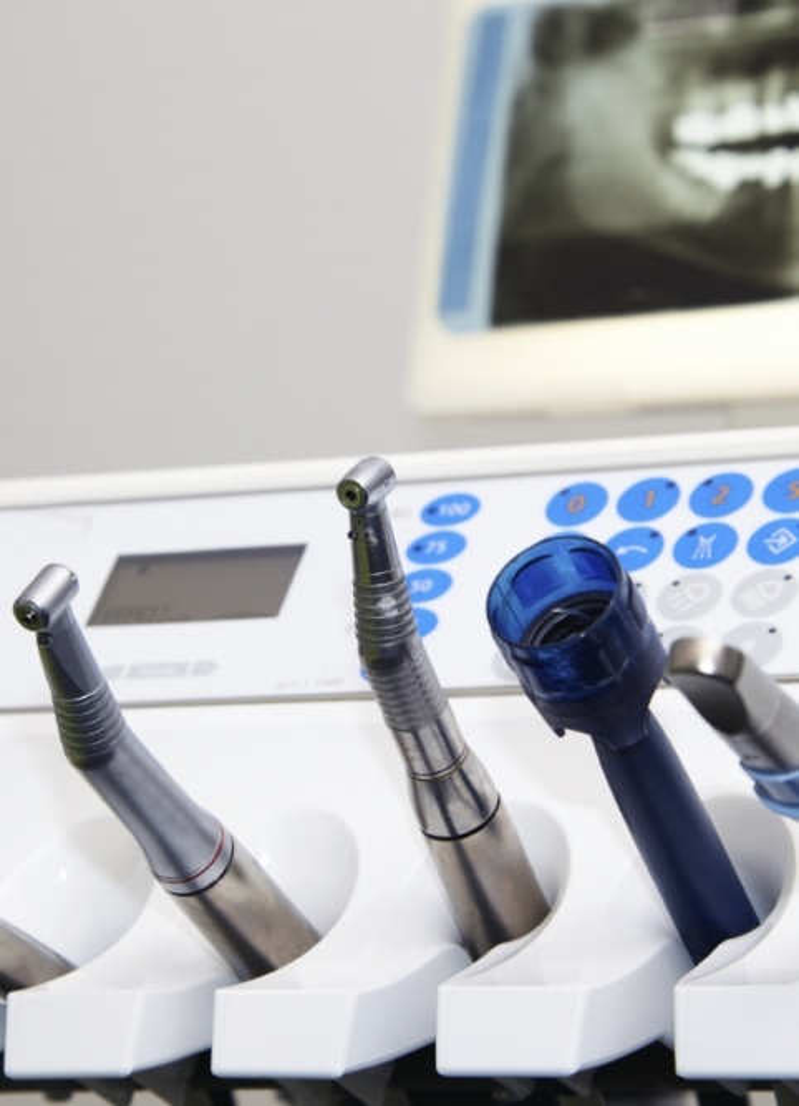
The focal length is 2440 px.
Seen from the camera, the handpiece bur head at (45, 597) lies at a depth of 55.6 cm.
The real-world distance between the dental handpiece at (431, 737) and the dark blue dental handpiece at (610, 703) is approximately 5.9 cm.
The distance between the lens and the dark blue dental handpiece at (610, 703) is 54.1 cm.
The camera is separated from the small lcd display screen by 79.2 cm.
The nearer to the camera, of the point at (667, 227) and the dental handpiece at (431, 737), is the dental handpiece at (431, 737).
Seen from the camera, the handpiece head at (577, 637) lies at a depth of 52.2 cm.
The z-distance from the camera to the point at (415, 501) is 79.6 cm.
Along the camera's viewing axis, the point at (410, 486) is 80.3 cm out.
